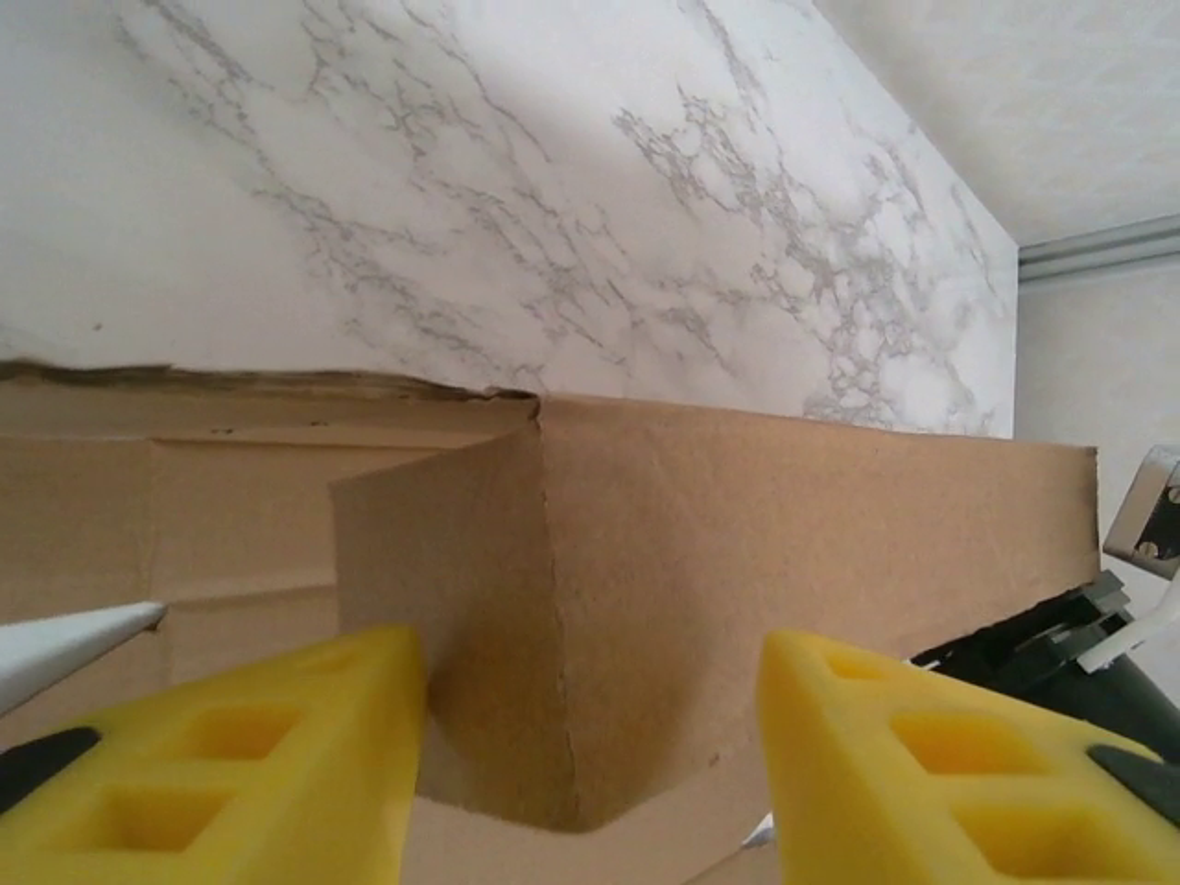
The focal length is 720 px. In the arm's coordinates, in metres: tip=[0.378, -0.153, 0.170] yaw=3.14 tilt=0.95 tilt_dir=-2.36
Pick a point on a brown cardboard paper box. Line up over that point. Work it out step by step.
Brown cardboard paper box: at (592, 561)
Going straight down, the gripper lands at: (594, 664)
Offset right in the picture ≈ -0.005 m
Offset up in the picture ≈ 0.014 m
Picture right, in the arm's axes = (cos(yaw), sin(yaw)) = (cos(3.14), sin(3.14)) = (-1.000, 0.002)
Picture up, in the arm's axes = (-sin(yaw), cos(yaw)) = (-0.002, -1.000)
Move = offset right × picture right + offset up × picture up = -0.005 × (-1.000, 0.002) + 0.014 × (-0.002, -1.000) = (0.005, -0.014) m
New position = tip + move = (0.378, -0.153) + (0.005, -0.014) = (0.383, -0.167) m
Length of the move = √(0.005² + (-0.014)²) = 0.015 m
Lined up to begin with (within 0.02 m)? 0.015 < 0.02, so yes
